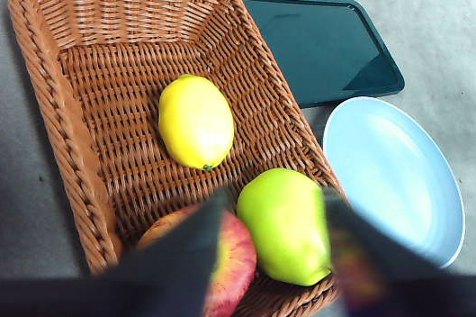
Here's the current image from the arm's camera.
For the green apple at 286,226 to get to the empty light-blue plate at 394,177, it must be dragged across the image to the right.
The depth of the empty light-blue plate at 394,177 relative to the yellow lemon, from the camera's perspective: farther.
Compared with the empty light-blue plate at 394,177, the red apple at 232,258 is, in distance from the camera, closer.
For the yellow lemon versus the empty light-blue plate at 394,177 in the camera frame, the vertical direction is up.
In the photo, the green apple at 286,226 appears, relative to the yellow lemon, more to the right.
